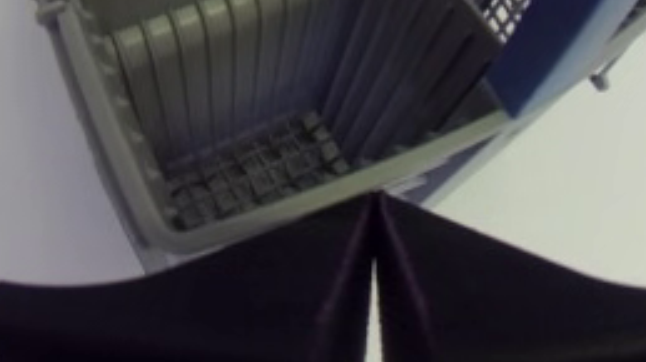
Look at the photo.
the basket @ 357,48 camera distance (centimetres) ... 17.7
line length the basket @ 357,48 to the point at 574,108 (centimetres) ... 13.0
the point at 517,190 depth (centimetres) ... 23.0
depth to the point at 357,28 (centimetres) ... 17.2
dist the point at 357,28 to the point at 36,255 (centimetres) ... 14.3
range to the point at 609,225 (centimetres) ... 22.9
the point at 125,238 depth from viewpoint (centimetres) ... 20.0
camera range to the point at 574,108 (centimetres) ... 24.9
